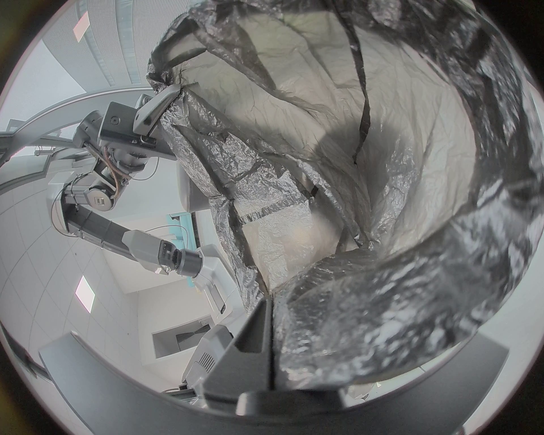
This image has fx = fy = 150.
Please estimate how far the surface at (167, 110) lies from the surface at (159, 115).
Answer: 1.0cm.
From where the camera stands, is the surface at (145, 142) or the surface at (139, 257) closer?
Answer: The surface at (145, 142).
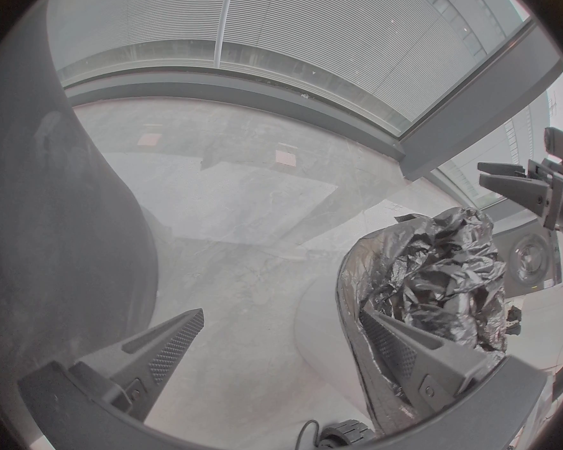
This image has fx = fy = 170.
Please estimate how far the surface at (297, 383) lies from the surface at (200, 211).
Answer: 33.6cm.
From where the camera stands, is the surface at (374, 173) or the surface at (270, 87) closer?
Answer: The surface at (270, 87).
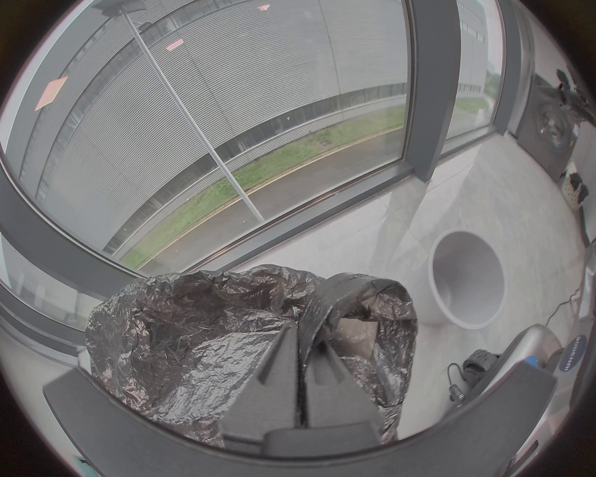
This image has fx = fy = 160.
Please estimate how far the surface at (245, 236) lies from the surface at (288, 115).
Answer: 47.6cm.
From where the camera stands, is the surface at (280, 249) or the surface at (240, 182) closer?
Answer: The surface at (240, 182).
